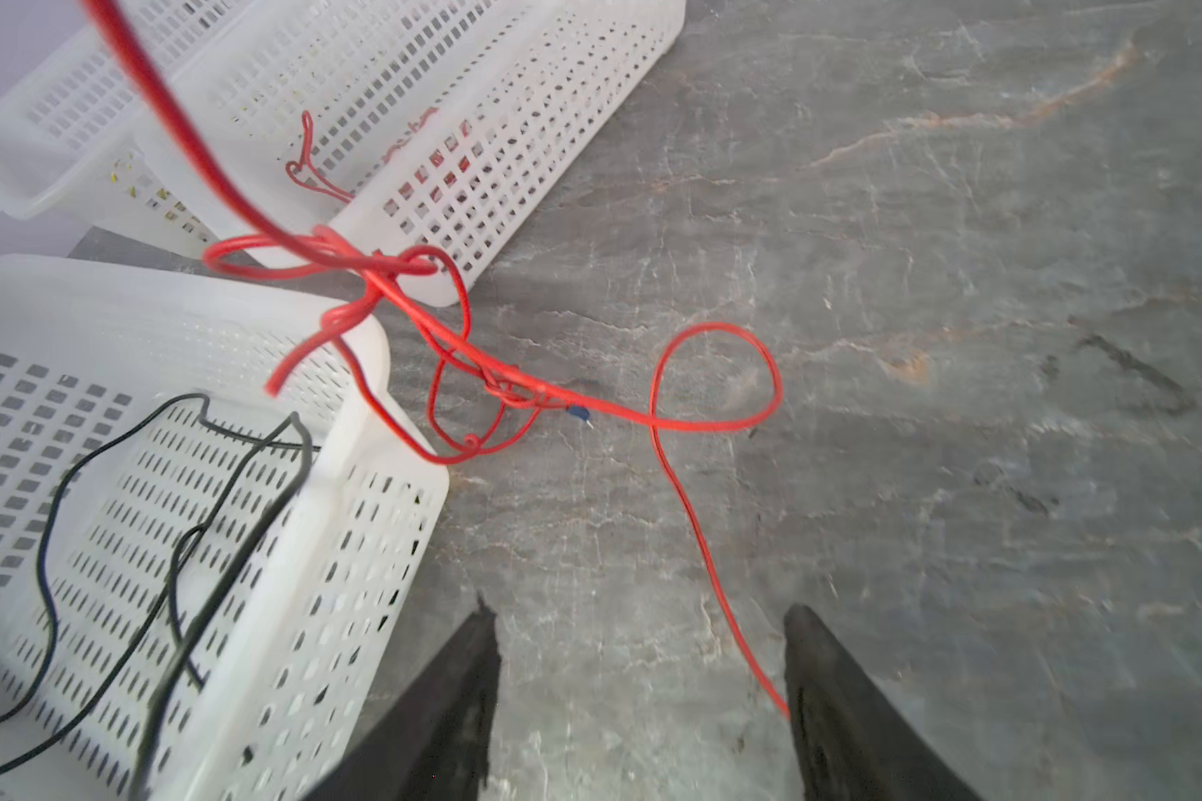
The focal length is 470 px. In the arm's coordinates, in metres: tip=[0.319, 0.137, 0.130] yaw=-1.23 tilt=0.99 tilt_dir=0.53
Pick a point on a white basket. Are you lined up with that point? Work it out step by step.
White basket: pixel (83, 340)
Where the gripper would land, going straight down: (713, 633)
Error right in the image ≈ -0.385 m
Error up in the image ≈ 0.159 m
Image right, in the arm's axes = (cos(yaw), sin(yaw)) = (cos(-1.23), sin(-1.23)) = (0.334, -0.942)
Image up, in the arm's axes = (-sin(yaw), cos(yaw)) = (0.942, 0.334)
Move = error right · image right + error up · image up = -0.385 · (0.334, -0.942) + 0.159 · (0.942, 0.334) = (0.021, 0.416) m
Goal = tip + move = (0.319, 0.137) + (0.021, 0.416) = (0.340, 0.553) m
Distance to move = √(0.021² + 0.416²) = 0.417 m
Lined up (within 0.02 m)? 0.417 ≥ 0.02, so no
